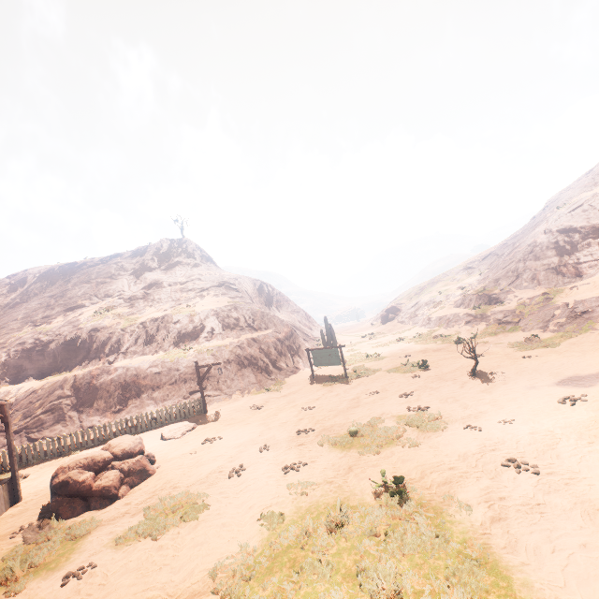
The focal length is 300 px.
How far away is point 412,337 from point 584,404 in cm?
2307

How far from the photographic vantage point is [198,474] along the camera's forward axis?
33.0 ft

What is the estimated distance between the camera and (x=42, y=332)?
27.8 meters

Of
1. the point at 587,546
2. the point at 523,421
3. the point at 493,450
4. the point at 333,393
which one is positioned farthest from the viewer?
the point at 333,393

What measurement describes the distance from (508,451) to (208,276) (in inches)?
1481

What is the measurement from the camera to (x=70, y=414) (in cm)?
1805

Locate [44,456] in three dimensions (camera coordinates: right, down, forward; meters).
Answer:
(-12.57, 7.73, 14.77)

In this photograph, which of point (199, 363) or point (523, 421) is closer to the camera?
point (523, 421)

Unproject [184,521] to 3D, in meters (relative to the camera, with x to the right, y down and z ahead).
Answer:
(-2.87, 5.57, 7.50)

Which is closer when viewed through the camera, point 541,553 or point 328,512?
point 541,553

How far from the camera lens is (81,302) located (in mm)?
34969

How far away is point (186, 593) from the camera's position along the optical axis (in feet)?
17.9

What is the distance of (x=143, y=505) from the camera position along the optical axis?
8.76 metres

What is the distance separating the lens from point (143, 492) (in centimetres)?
959

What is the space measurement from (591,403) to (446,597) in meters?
8.29

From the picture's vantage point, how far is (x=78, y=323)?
93.4 feet

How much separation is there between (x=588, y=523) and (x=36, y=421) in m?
24.1

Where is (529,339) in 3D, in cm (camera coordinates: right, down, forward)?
(1377, 238, 1795)

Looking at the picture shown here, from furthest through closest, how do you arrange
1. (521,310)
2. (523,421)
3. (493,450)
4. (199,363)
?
(521,310) > (199,363) > (523,421) > (493,450)

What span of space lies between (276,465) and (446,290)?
1635 inches

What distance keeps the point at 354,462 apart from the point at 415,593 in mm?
4183

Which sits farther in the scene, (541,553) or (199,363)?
(199,363)

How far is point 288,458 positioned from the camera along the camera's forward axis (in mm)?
9852
